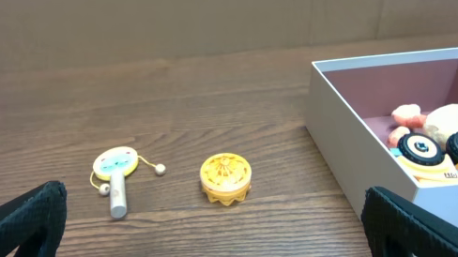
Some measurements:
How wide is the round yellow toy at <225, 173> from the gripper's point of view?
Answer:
4.8 cm
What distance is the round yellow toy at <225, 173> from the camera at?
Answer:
30.5 cm
